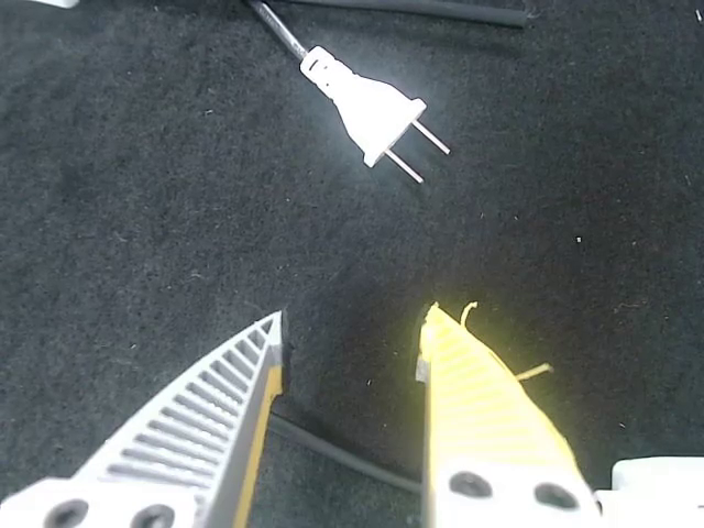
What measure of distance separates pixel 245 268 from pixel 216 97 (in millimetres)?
60

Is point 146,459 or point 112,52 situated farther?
point 112,52

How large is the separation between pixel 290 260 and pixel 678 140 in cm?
13.9

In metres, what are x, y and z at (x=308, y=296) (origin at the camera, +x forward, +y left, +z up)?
(0.163, 0.010, -0.013)

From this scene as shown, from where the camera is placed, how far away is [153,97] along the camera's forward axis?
0.560 feet

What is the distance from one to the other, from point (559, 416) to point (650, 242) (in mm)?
66

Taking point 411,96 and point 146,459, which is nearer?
point 146,459

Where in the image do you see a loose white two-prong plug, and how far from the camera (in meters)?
(370,105), 0.170 meters

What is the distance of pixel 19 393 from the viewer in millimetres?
157

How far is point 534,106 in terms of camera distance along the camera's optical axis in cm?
17.3

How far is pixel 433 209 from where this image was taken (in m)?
0.168

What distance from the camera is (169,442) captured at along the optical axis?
0.087 metres

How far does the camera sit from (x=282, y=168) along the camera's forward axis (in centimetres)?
16.9

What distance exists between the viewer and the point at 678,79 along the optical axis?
0.176 meters

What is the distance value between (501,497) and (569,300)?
0.355ft

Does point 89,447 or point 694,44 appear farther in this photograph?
point 694,44

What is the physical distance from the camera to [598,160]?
0.171 meters

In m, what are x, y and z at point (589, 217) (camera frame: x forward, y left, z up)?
(0.169, -0.084, 0.013)
